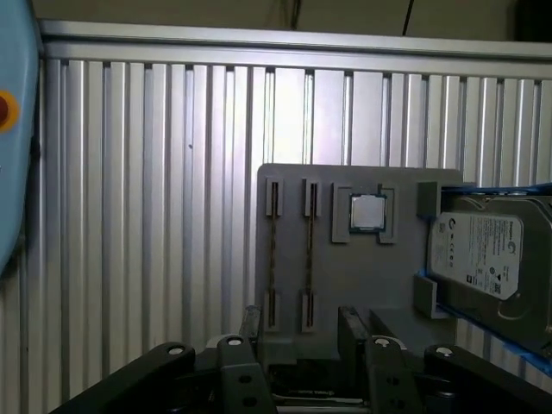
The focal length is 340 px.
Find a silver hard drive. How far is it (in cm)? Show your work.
Location: (487, 260)
Opposite edges: (489, 195), (489, 329)
Size in pixels = 329 - 195 = 134 px
Actual size ≈ 10.0 cm
Depth = focal length * actual size / size in pixels = 340 * 10.0 / 134 = 25.4 cm
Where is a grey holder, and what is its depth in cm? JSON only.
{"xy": [362, 275], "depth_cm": 34.0}
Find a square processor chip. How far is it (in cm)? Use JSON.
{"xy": [367, 214], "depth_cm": 32.5}
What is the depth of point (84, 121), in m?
0.33
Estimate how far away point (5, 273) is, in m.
0.33
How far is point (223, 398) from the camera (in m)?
0.08
